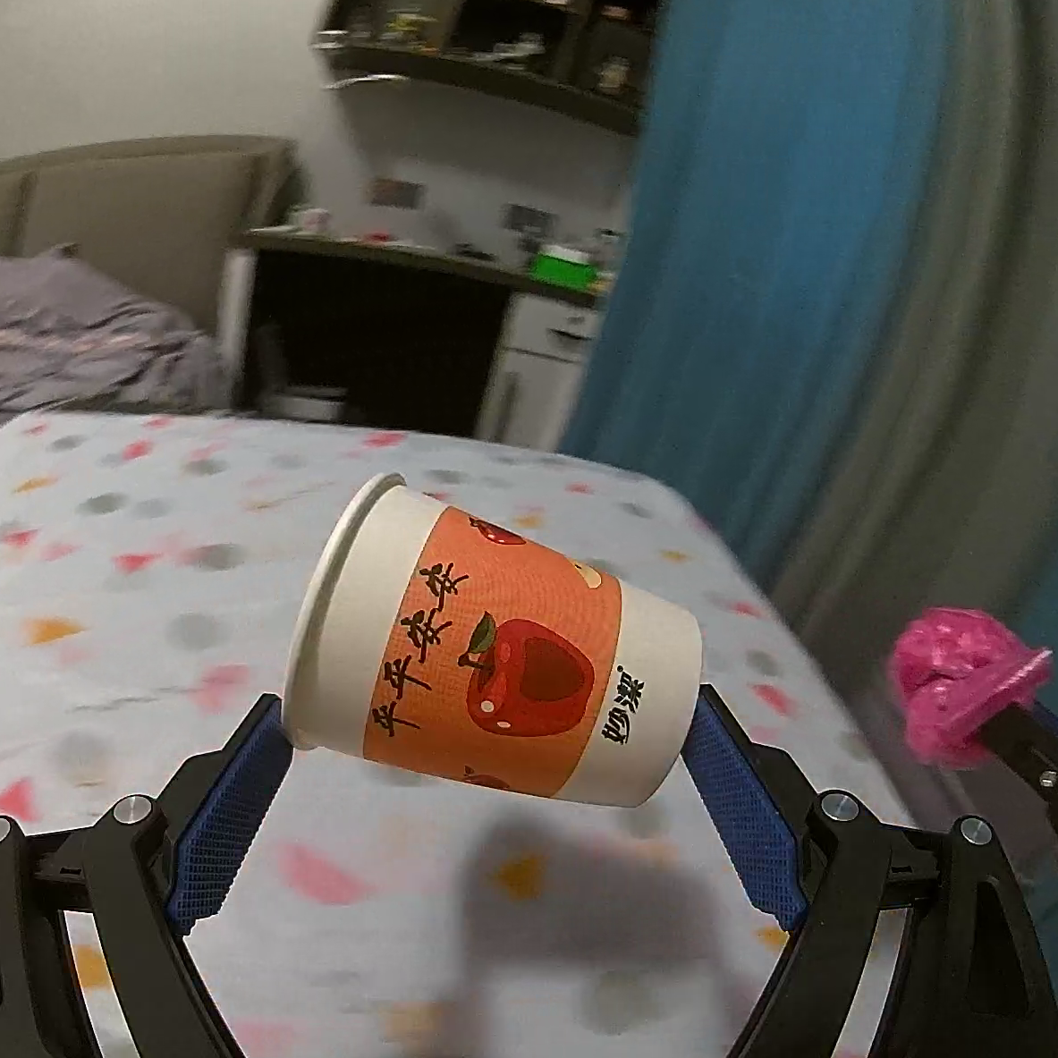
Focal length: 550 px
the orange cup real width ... 5 cm
